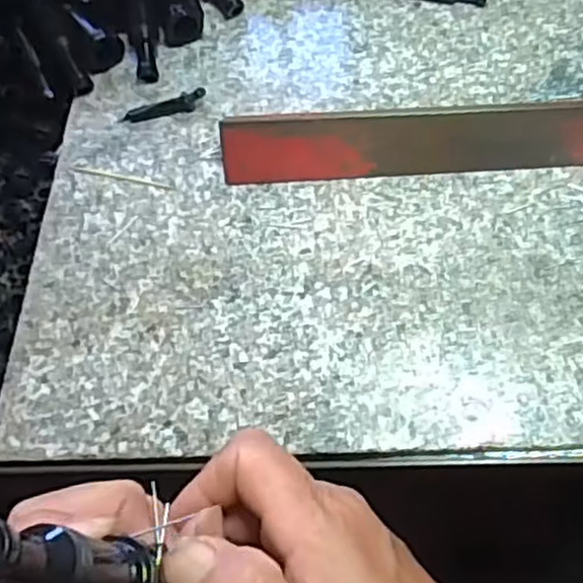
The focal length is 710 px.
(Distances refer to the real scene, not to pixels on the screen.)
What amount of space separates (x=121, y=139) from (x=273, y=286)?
140 mm

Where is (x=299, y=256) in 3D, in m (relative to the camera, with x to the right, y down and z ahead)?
(0.006, -0.020, 0.400)

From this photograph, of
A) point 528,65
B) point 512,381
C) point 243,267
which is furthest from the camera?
point 528,65

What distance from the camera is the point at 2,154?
458mm

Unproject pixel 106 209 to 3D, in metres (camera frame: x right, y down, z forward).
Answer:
(-0.101, -0.047, 0.429)

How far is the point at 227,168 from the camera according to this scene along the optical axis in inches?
16.71

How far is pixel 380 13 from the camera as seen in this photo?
48.1cm

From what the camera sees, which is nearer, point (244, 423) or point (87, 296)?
point (244, 423)

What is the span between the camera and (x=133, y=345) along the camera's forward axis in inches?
15.24

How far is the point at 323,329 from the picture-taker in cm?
37.9

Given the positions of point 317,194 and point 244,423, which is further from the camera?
point 317,194

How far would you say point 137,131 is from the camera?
45.2cm

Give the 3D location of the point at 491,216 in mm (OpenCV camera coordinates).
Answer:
(117, -44, 399)

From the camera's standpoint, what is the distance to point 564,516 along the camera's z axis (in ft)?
1.90

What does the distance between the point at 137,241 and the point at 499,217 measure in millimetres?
205

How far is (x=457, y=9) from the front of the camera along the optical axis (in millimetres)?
477

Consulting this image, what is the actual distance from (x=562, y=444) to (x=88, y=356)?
0.24m

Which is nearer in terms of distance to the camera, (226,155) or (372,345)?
(372,345)

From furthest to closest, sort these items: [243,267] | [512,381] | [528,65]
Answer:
[528,65]
[243,267]
[512,381]

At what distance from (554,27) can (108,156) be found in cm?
30.4

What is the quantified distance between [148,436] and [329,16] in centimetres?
29.9

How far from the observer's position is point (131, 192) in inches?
17.02

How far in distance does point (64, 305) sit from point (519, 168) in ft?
0.88
